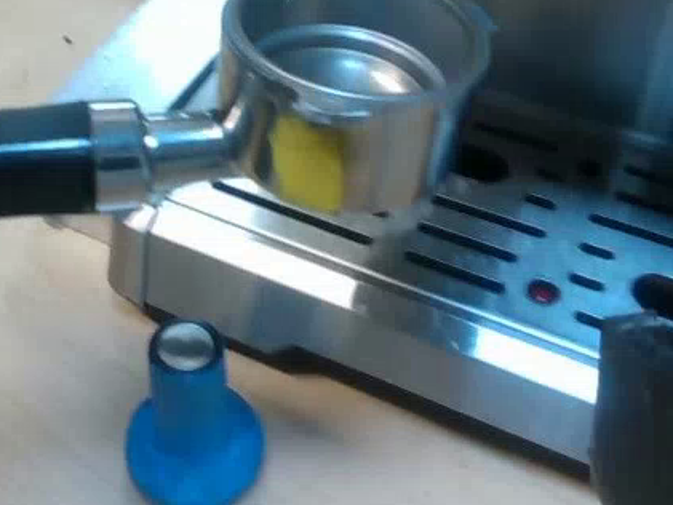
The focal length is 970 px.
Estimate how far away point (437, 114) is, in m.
0.202
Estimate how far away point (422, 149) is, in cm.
20.8
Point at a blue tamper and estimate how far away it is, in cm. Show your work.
Pixel: (194, 449)
Opposite edges: (131, 418), (258, 418)
Size in the image = 258 − 131 = 127 px
Real size ≈ 4.6 cm
Depth = focal length × real size / size in the image = 970 × 4.6 / 127 = 35.1 cm
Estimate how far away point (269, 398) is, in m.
0.377
